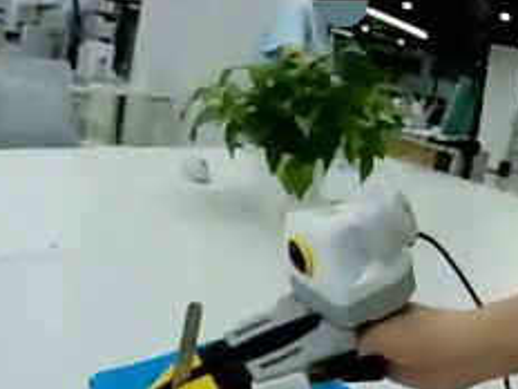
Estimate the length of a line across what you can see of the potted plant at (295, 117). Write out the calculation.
Actual size ≈ 27.1 cm
Edges: (270, 51), (320, 181)
Apparent size = √((320 - 270)² + (181 - 51)²) = 139 px
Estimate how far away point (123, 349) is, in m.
0.432
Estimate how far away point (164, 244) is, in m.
0.699
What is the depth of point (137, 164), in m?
1.151
